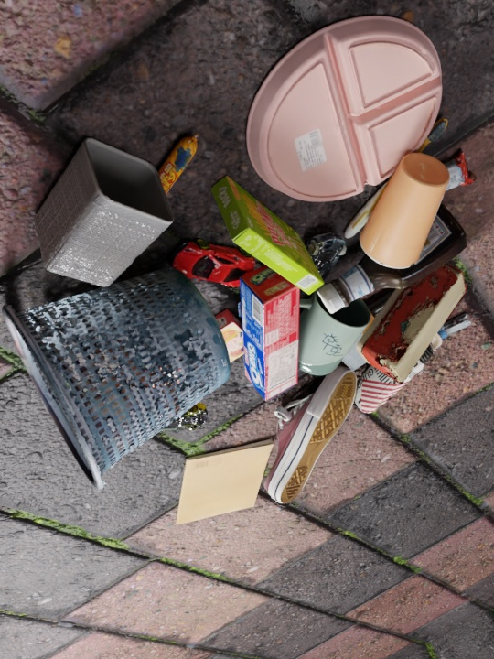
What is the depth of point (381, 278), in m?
1.05
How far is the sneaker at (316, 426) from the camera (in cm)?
131.5
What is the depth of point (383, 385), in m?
1.26
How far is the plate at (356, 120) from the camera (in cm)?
90.3
